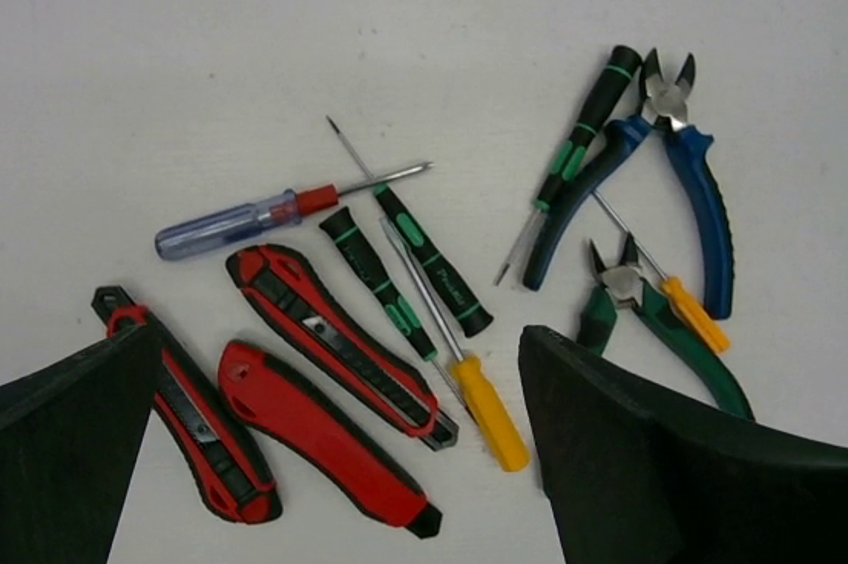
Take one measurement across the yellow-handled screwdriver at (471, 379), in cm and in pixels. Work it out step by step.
Actual span ≈ 15.8 cm
Endpoints: (383, 217), (520, 469)
Span in the image = √((520 − 383)² + (469 − 217)²) = 287 px
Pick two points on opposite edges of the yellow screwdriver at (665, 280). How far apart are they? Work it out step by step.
Actual span ≈ 11.3 cm
Endpoints: (592, 193), (723, 350)
Span in the image = √((723 − 592)² + (350 − 193)²) = 204 px
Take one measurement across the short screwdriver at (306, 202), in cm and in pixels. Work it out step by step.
Actual span ≈ 15.6 cm
Endpoints: (157, 248), (431, 164)
Span in the image = √((431 − 157)² + (248 − 164)²) = 287 px
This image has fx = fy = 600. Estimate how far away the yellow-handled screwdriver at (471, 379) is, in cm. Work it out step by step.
Distance from the camera = focal length × actual span ÷ span in the image = 600 × 15.8 ÷ 287 = 33.0 cm
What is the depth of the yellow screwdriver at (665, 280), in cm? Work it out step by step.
Distance from the camera = focal length × actual span ÷ span in the image = 600 × 11.3 ÷ 204 = 33.2 cm
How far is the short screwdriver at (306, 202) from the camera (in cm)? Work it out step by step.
Distance from the camera = focal length × actual span ÷ span in the image = 600 × 15.6 ÷ 287 = 32.6 cm
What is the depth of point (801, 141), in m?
0.336
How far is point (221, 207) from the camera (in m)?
0.336
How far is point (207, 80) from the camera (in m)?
0.333
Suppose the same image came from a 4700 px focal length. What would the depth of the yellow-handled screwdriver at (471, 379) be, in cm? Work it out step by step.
Distance from the camera = focal length × actual span ÷ span in the image = 4700 × 15.8 ÷ 287 = 258.7 cm
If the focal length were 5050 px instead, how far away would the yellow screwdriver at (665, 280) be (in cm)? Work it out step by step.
Distance from the camera = focal length × actual span ÷ span in the image = 5050 × 11.3 ÷ 204 = 279.7 cm
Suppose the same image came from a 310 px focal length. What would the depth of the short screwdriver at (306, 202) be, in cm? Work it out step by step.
Distance from the camera = focal length × actual span ÷ span in the image = 310 × 15.6 ÷ 287 = 16.9 cm
